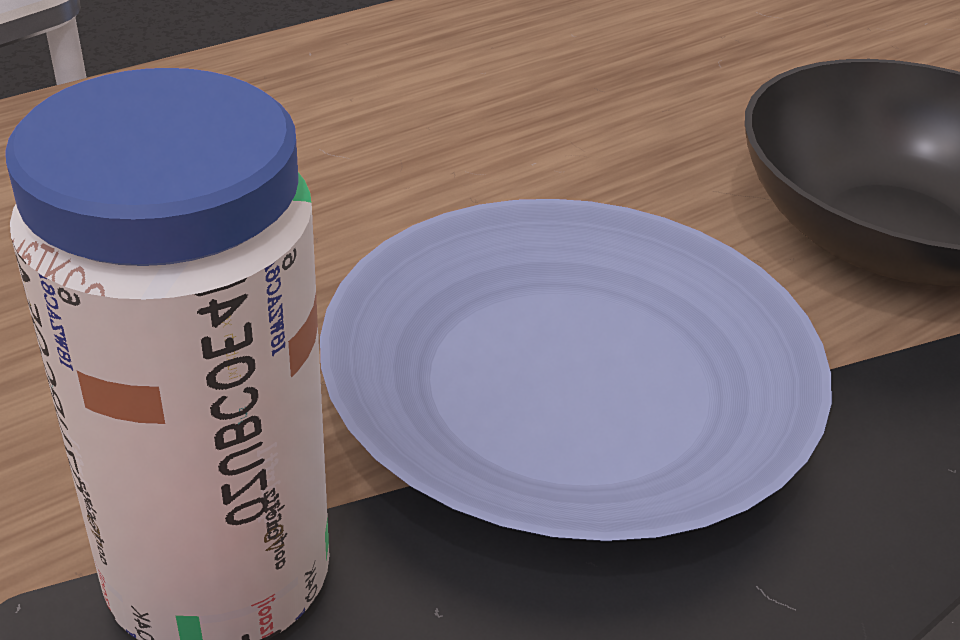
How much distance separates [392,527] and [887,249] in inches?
8.36

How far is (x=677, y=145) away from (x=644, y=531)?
262mm

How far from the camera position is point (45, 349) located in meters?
0.260

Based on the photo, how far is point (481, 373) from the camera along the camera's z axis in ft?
1.350

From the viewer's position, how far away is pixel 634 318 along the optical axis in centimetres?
44.0

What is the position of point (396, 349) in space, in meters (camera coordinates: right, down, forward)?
(-0.030, 0.011, 0.410)

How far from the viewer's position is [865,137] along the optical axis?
0.535 m

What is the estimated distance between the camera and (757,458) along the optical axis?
369 millimetres

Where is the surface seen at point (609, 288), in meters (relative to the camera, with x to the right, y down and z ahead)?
(0.051, -0.012, 0.450)

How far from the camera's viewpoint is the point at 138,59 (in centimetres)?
190.7

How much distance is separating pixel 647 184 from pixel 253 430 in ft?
0.971

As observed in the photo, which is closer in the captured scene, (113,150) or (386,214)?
(113,150)

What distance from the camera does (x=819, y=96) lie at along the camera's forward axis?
0.529 meters

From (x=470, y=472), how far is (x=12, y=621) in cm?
14.1

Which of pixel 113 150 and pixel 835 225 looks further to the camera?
pixel 835 225

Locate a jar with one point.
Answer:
(180, 344)

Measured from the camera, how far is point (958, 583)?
0.355 metres
